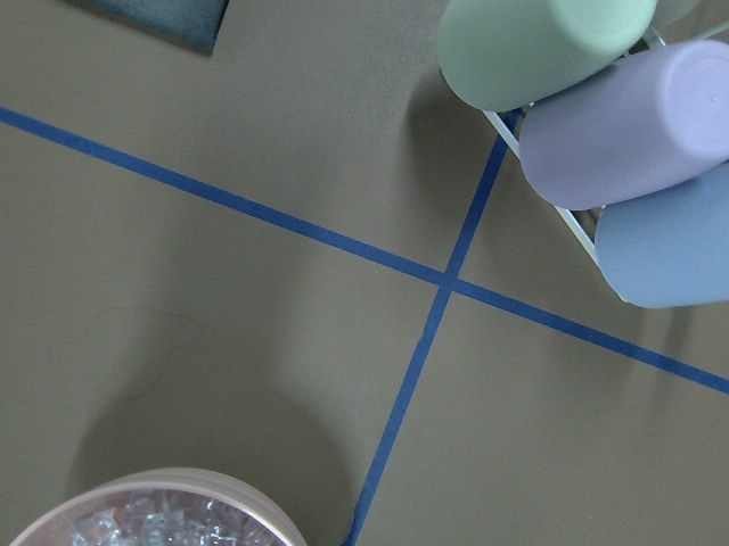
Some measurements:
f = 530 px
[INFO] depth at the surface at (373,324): 14.8 inches
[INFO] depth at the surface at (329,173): 14.7 inches
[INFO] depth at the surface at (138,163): 14.5 inches
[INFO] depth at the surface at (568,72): 9.6 inches
